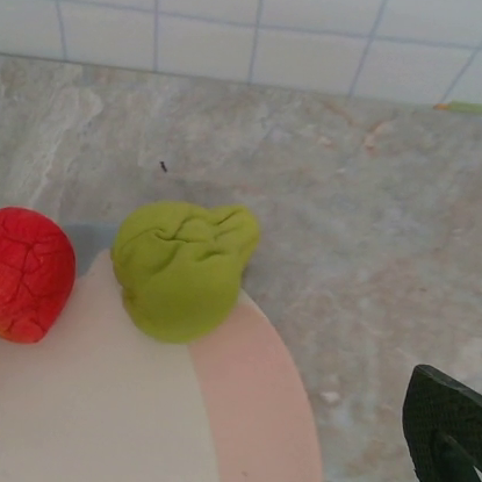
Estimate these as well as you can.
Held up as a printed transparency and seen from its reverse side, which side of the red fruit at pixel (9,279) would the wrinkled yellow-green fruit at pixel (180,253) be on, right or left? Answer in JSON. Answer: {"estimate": "left"}
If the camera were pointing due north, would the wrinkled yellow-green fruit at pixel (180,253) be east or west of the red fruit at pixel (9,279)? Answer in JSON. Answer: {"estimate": "east"}
